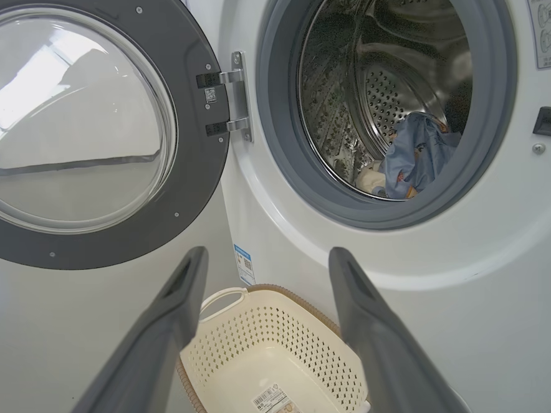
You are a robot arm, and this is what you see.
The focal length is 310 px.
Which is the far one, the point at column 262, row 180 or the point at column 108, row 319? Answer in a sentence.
The point at column 108, row 319 sits farther back.

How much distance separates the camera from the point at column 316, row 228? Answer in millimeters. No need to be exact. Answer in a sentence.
The camera is 484 mm from the point at column 316, row 228.

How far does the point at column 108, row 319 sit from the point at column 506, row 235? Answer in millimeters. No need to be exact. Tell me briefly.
About 774 mm, straight-line.

